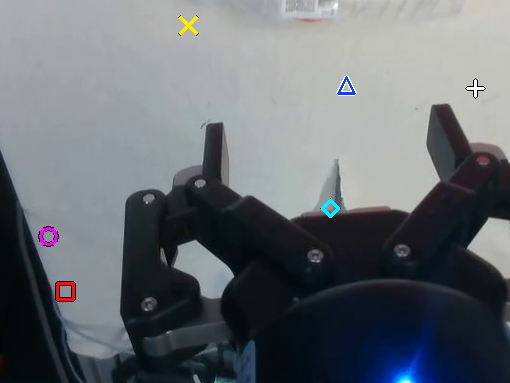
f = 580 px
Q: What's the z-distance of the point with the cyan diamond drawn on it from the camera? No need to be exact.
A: Approx. 706 millimeters.
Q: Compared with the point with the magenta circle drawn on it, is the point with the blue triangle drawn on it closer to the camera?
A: Yes.
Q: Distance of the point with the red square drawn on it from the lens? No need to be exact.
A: Approx. 794 millimeters.
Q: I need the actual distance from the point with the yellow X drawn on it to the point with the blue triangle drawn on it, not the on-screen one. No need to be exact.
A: Approx. 170 millimeters.
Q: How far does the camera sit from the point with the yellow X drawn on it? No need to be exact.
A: Approx. 559 millimeters.
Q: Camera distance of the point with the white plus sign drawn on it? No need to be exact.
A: Approx. 605 millimeters.
